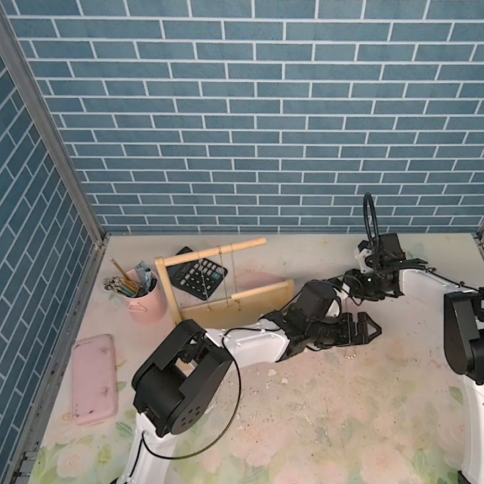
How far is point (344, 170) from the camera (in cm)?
109.3
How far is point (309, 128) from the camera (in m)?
0.995
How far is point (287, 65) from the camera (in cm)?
88.1
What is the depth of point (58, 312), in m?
1.057
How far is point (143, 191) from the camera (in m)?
1.144
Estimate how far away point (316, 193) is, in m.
1.152
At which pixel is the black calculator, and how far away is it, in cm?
(200, 279), 109.6 cm
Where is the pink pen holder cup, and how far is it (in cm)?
(151, 308), 98.1 cm
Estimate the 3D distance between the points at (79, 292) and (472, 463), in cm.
104.2
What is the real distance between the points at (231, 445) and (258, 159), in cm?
69.3
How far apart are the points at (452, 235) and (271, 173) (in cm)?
60.3
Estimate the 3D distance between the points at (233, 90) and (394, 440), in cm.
84.4
